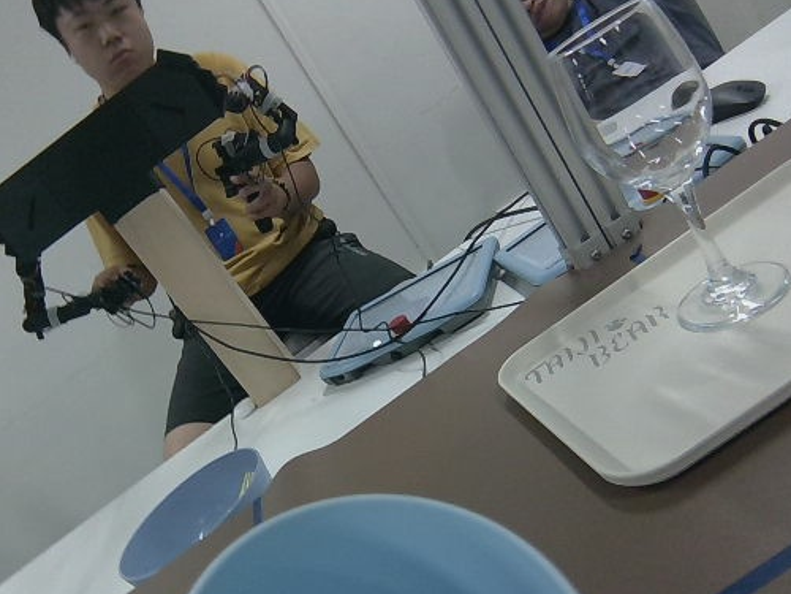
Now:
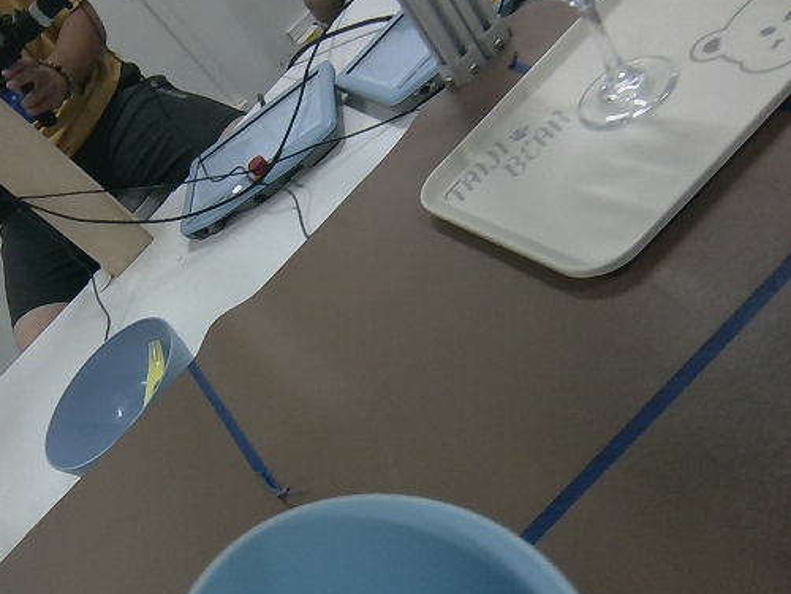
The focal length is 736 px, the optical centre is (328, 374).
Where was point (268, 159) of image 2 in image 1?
[410, 319]
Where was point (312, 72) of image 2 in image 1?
[477, 245]
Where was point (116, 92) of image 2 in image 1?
[309, 243]
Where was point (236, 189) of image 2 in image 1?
[376, 343]
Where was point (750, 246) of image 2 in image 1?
out of view
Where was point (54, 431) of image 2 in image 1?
[135, 541]
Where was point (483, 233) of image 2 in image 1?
[540, 418]
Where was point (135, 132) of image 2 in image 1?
[315, 280]
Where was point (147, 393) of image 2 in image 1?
hidden
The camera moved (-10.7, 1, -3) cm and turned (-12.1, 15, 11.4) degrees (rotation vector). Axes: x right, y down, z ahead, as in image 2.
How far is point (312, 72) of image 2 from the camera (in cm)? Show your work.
In image 1: (477, 245)
Lens distortion: small
Without the rotation = (477, 245) rotated by (12.1, -15, -11.4) degrees = (240, 70)
Shift in x = 240 - 312 = -72 px
Pixels from centre = 240 - 328 = -88 px
Depth = (focal length * move right - pixels from centre * move ahead) / shift = (736 * (-10.7) - (-88) * (-3)) / (-72) = (-7875.2 - 264) / (-72) = -8139.2 / (-72) = 113.0 cm
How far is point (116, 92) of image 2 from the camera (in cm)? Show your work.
In image 1: (309, 243)
Lens distortion: small
Without the rotation = (309, 243) rotated by (12.1, -15, -11.4) degrees = (57, 91)
Shift in x = 57 - 116 = -59 px
Pixels from centre = 57 - 328 = -271 px
Depth = (focal length * move right - pixels from centre * move ahead) / shift = (736 * (-10.7) - (-271) * (-3)) / (-59) = (-7875.2 - 813) / (-59) = -8688.2 / (-59) = 147.3 cm
